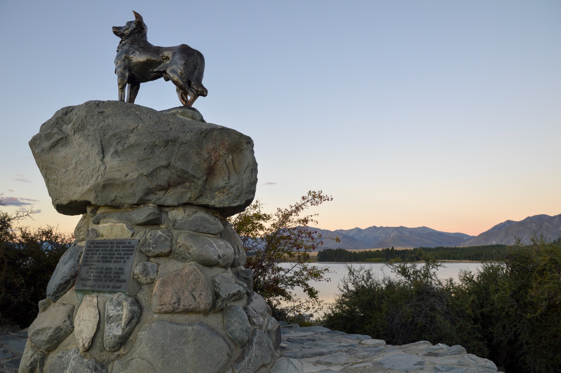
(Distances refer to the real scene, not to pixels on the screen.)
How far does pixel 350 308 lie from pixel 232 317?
472cm

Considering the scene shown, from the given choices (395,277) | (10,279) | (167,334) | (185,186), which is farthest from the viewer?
(395,277)

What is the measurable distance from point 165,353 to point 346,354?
2.57m

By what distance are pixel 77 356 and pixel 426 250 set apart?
7111mm

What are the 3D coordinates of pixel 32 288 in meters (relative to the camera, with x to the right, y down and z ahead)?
(-4.46, 1.84, 6.64)

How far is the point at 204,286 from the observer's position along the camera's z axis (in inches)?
136

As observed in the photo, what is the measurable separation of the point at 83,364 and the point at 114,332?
0.36 m

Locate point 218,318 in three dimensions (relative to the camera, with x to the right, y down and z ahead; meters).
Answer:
(-0.59, 1.25, 3.51)

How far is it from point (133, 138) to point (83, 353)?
1.99 m

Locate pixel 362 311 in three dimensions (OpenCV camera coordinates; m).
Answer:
(1.69, 2.57, 7.57)

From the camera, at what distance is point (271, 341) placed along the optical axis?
393cm

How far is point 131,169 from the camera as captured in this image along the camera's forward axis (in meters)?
3.62

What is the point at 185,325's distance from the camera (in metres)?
3.25

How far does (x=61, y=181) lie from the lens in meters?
3.86

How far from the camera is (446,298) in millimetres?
6977

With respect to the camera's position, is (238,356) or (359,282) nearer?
(238,356)

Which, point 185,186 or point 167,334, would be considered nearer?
point 167,334

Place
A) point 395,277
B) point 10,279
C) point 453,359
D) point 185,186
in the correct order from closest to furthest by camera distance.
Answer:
point 185,186 < point 453,359 < point 10,279 < point 395,277

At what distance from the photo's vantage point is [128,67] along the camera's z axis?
4.35m

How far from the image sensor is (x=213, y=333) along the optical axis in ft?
10.9

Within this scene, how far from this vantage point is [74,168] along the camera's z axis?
3.75 m

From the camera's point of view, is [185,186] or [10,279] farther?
[10,279]

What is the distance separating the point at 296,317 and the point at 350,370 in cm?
429
